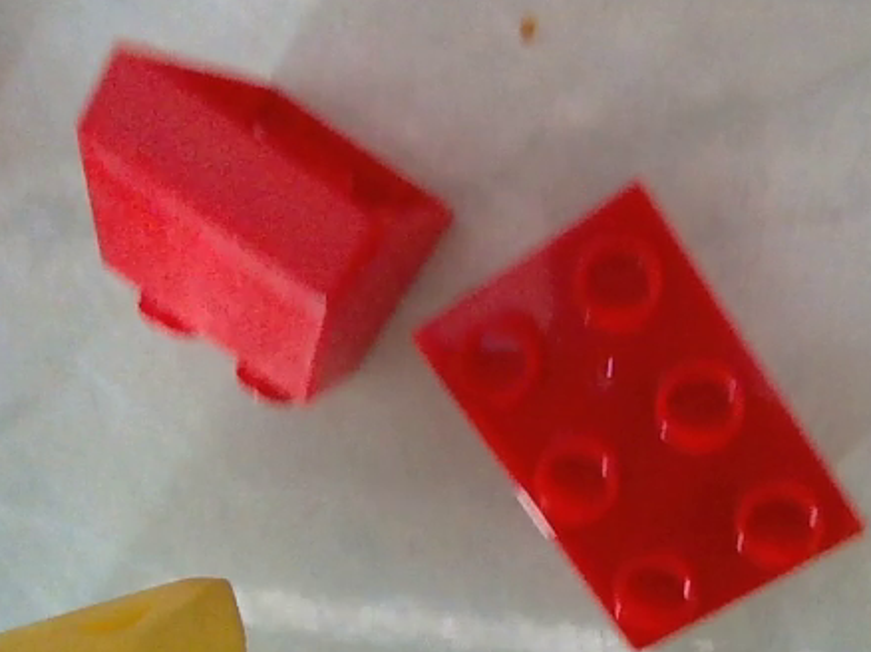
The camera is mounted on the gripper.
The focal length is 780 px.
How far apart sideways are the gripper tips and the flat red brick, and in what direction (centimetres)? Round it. About 1cm right.
